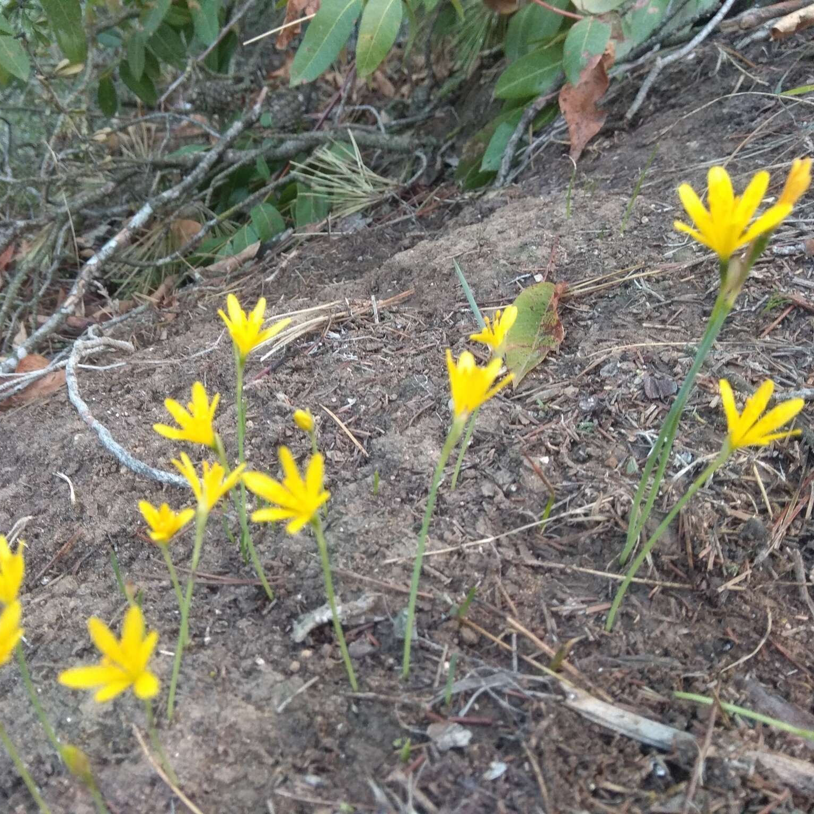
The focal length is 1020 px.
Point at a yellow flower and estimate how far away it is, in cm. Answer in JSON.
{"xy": [729, 213], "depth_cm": 37.1}
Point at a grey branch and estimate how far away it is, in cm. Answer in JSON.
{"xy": [98, 427], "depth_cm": 58.0}
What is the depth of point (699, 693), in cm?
41.4
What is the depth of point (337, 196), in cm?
86.8
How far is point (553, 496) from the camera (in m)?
0.48
